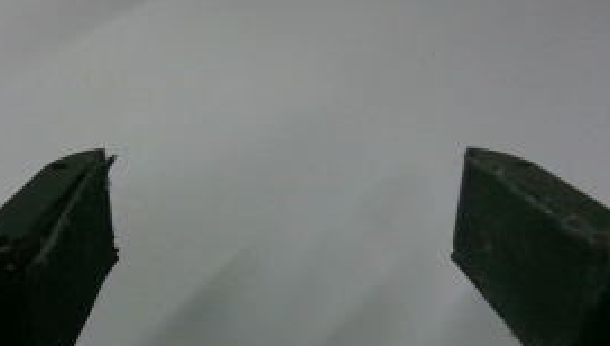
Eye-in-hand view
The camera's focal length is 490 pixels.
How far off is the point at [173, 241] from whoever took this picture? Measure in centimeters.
13.6
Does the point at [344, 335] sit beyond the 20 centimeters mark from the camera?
nope
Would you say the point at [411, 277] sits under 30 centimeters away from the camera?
yep
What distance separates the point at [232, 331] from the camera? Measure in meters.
0.122
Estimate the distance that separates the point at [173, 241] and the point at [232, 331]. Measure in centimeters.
3.0
